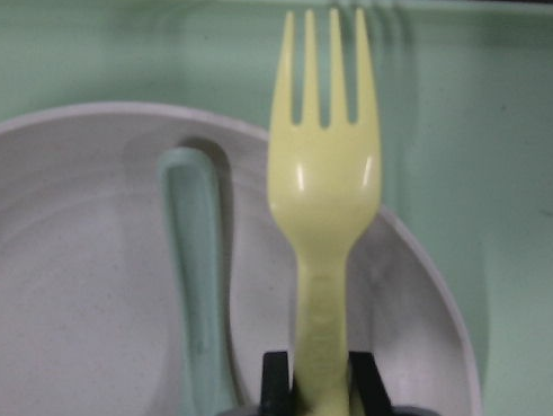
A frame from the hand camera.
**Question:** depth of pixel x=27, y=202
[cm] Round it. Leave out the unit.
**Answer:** 16

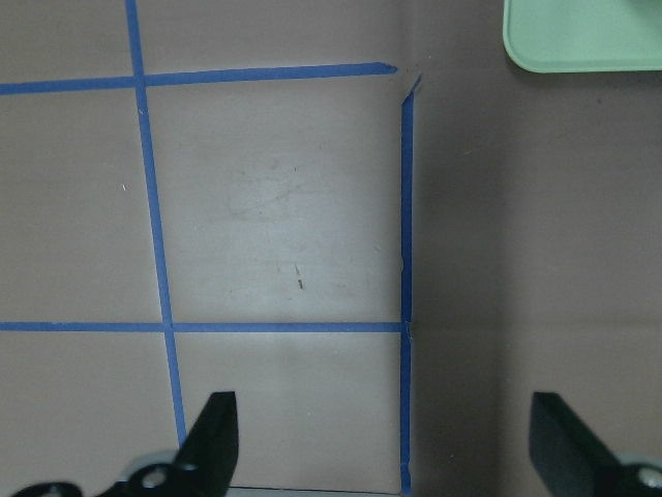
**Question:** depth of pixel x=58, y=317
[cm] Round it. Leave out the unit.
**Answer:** 50

